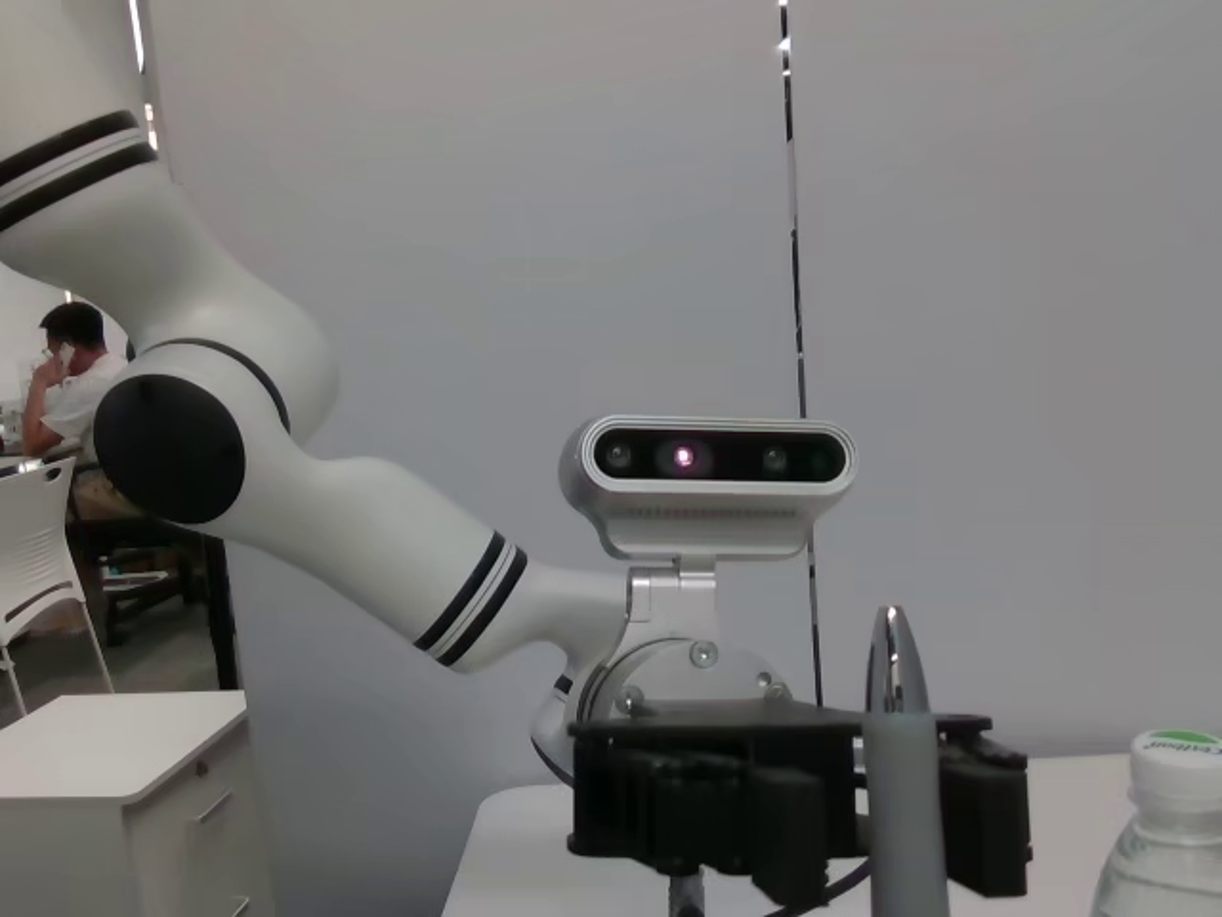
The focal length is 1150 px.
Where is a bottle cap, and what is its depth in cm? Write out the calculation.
Location: (1177, 763)
Endpoints: (1176, 730), (1176, 807)
Size in the image = 807 - 730 = 77 px
True size ~ 2.7 cm
Distance = focal length * true size / size in the image = 1150 * 2.7 / 77 = 40.3 cm
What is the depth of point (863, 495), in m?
0.80
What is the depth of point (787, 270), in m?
0.78
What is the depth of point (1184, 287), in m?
0.76
